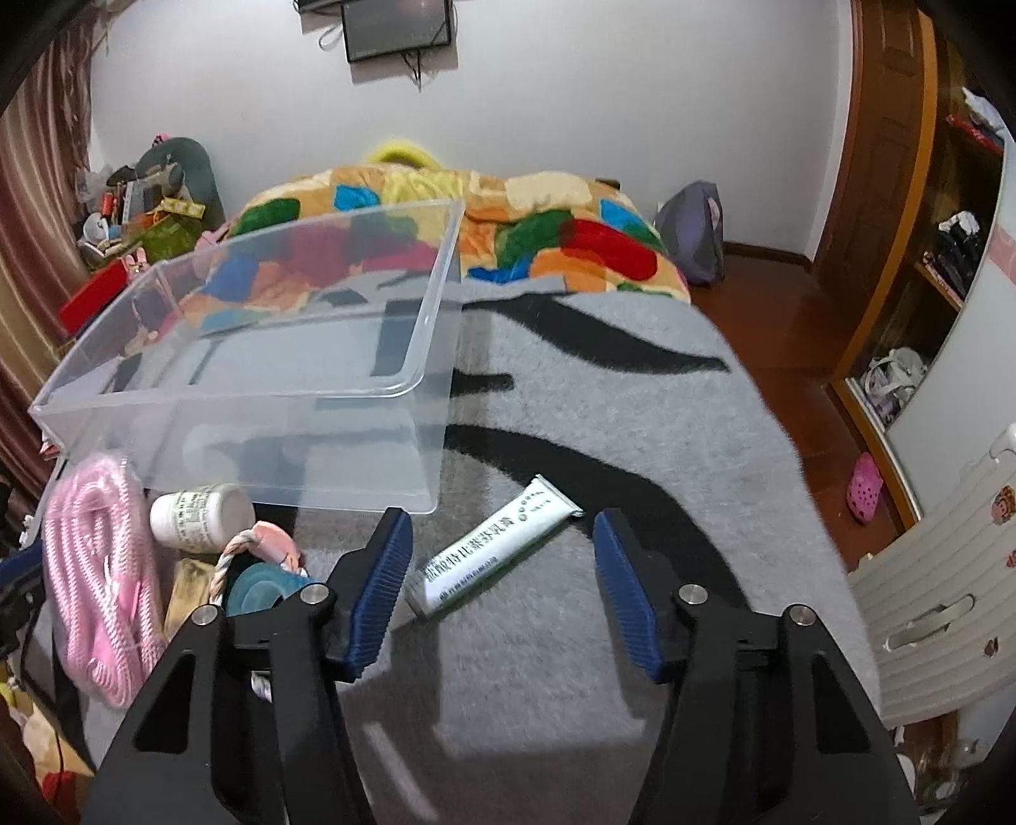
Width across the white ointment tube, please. 1.6cm
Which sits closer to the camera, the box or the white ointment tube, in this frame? The white ointment tube is closest.
